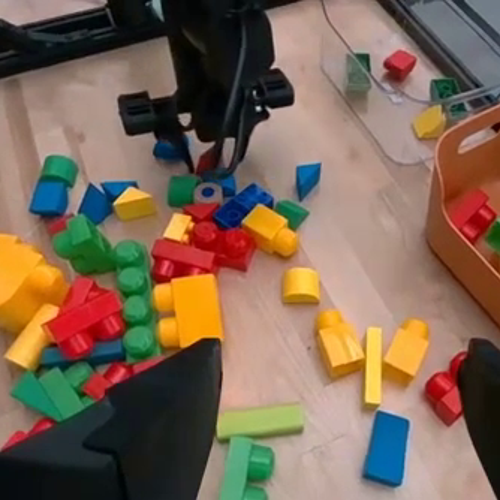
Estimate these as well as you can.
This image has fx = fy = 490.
end effector lateral offset to the yellow block at 410,339: 3.6 inches right.
forward gap from fingertips along the approach axis to the yellow block at 410,339: 11.8 inches.
